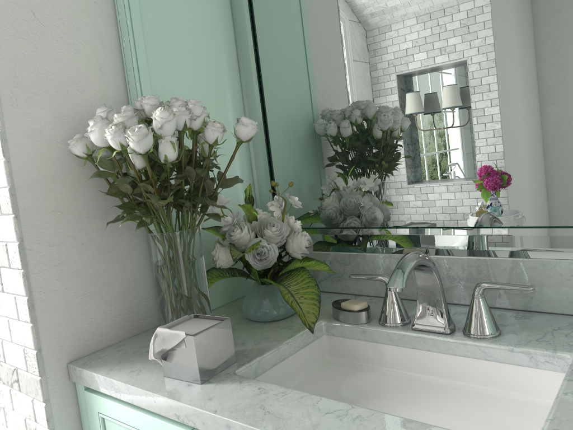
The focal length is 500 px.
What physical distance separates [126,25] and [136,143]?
1.69ft

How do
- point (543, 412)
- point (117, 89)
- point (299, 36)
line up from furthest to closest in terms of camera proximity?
1. point (299, 36)
2. point (117, 89)
3. point (543, 412)

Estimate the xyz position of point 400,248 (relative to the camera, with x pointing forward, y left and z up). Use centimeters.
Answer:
(142, -33, -16)

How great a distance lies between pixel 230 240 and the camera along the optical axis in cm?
136

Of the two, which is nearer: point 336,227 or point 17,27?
point 17,27

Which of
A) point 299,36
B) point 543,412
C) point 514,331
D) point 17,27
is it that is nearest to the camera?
point 543,412

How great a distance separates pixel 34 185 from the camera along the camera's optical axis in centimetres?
122

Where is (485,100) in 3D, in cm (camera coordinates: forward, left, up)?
(124, -50, 23)

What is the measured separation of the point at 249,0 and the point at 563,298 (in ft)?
4.20

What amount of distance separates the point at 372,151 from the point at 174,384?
82 cm

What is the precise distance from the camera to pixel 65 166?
4.20 feet

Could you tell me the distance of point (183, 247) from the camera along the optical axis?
1.21 meters

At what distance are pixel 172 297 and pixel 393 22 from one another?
3.06 feet

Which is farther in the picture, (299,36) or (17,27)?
(299,36)

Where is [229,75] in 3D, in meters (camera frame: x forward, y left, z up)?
(1.68, 0.19, 0.40)

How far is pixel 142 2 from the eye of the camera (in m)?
1.42

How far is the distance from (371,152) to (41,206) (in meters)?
0.90

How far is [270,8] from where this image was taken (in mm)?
1611

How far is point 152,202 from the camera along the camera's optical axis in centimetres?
117

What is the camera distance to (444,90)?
1298 millimetres

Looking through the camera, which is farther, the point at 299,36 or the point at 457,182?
the point at 299,36

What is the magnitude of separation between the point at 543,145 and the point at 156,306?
1.13 m

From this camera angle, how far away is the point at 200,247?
125cm
